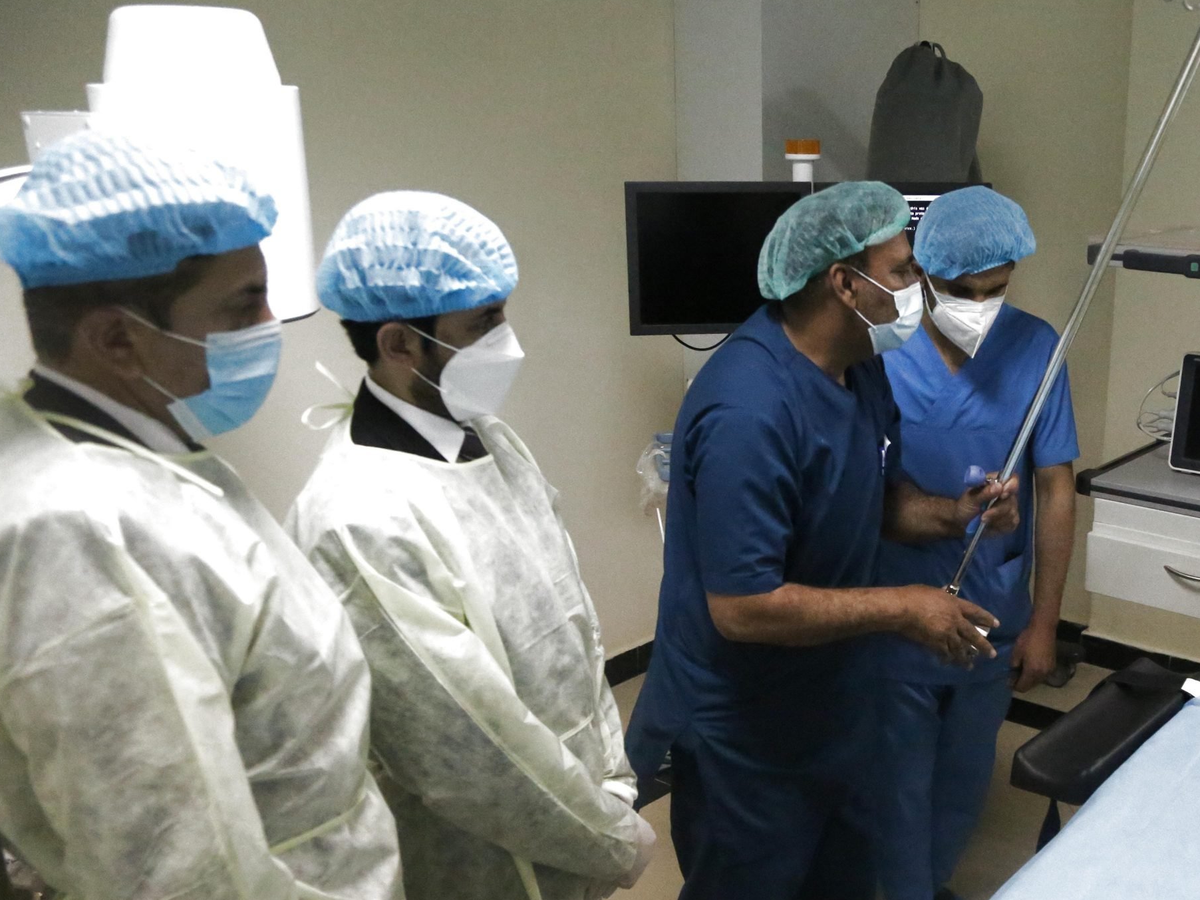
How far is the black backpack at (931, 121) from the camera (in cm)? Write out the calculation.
Edge pixels: (924, 41), (924, 181)
Real size ≈ 33.3 cm
Apparent size = 181 − 41 = 140 px
Focal length ≈ 1290 px
Distance from the camera = focal length × real size / apparent size = 1290 × 33.3 / 140 = 306.8 cm
